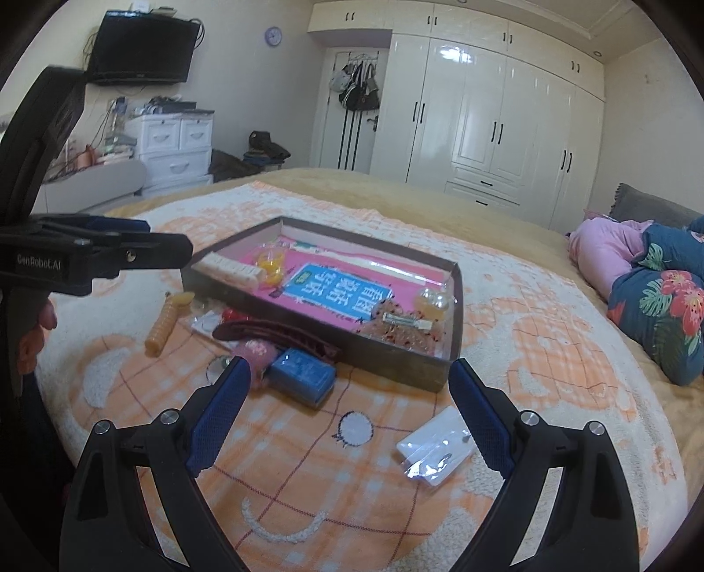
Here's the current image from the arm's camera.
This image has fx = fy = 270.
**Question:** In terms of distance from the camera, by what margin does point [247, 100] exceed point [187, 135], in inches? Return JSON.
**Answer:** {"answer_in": 25.9}

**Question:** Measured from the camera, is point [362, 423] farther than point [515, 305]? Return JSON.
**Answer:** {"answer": false}

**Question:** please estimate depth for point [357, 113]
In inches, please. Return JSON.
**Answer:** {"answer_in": 109.6}

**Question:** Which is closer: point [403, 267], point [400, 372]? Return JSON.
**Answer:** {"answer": "point [400, 372]"}

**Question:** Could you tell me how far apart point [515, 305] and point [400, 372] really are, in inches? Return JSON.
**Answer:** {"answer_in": 10.3}

